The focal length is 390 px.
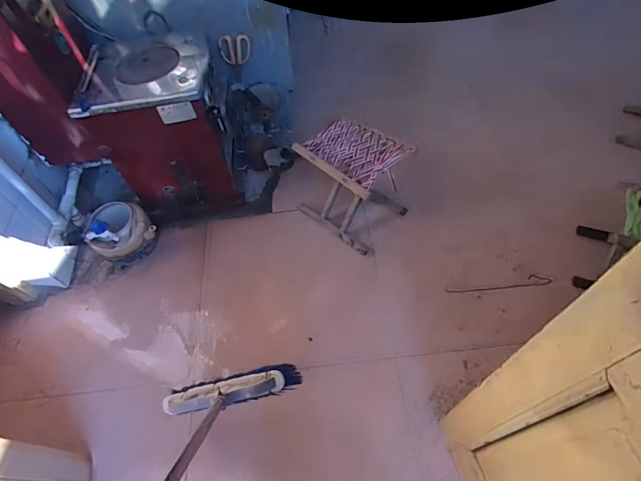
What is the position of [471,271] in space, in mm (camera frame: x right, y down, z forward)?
(521, 106, 1349)

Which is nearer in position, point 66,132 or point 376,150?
point 376,150

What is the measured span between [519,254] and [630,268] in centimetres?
109.2

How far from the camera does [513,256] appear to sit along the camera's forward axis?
1.35 m

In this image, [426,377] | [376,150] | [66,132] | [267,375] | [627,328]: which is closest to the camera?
[627,328]

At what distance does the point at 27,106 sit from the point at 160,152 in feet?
1.44

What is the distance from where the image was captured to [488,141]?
1.59 meters

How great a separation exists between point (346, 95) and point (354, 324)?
1034mm

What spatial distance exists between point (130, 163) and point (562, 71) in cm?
183.4

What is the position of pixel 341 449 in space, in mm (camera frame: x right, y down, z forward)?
(59, 580, 1075)

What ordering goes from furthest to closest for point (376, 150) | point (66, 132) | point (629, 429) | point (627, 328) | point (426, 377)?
point (66, 132) > point (376, 150) > point (426, 377) > point (629, 429) > point (627, 328)

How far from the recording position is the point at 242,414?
1115 millimetres

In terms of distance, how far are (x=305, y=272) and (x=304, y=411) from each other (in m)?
0.48

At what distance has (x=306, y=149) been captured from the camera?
1.26 metres

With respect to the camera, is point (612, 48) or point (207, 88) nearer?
point (207, 88)

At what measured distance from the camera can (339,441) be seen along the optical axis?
42.84 inches

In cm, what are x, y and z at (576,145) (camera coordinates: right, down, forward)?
(119.9, -44.5, 183.6)

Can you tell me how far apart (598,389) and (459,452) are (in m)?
0.62

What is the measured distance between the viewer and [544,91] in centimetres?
179.0

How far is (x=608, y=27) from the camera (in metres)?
1.56

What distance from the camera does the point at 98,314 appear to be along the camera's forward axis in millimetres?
1417

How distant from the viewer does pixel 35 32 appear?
1.07 meters

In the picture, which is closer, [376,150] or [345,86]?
[376,150]
